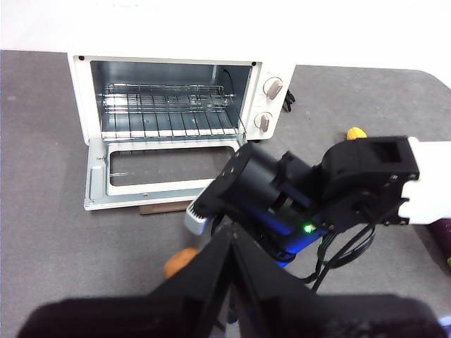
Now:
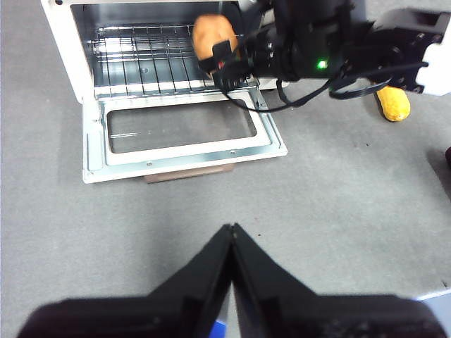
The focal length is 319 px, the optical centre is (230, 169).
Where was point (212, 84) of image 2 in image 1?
[205, 133]
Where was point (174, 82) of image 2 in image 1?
[172, 131]
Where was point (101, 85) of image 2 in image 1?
[107, 131]
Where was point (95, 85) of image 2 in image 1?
[102, 130]
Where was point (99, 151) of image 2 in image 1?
[100, 184]
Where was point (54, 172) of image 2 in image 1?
[56, 204]
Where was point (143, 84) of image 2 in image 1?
[145, 131]
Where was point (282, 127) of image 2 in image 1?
hidden
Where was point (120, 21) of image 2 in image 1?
[127, 81]
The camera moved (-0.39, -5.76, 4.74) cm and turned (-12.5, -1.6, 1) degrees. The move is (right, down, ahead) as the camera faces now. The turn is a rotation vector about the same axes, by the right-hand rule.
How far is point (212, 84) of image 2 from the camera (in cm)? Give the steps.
In image 1: (205, 133)
Lens distortion: small
Without the rotation = (205, 133) rotated by (12.5, 1.6, -1) degrees = (212, 60)
Shift in y = 60 − 84 = -24 px
Pixels from centre = 60 − 169 = -109 px
Depth = (focal length × move down − pixels from centre × move ahead) / shift = (319 × (-5.76) − (-109) × 4.74) / (-24) = (-1837.44 − (-516.66)) / (-24) = -1320.78 / (-24) = 55.0 cm
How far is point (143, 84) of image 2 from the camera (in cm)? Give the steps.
In image 1: (145, 131)
Lens distortion: small
Without the rotation = (145, 131) rotated by (12.5, 1.6, -1) degrees = (149, 59)
Shift in y = 59 − 84 = -25 px
Pixels from centre = 59 − 169 = -110 px
Depth = (focal length × move down − pixels from centre × move ahead) / shift = (319 × (-5.76) − (-110) × 4.74) / (-25) = (-1837.44 − (-521.4)) / (-25) = -1316.04 / (-25) = 52.6 cm
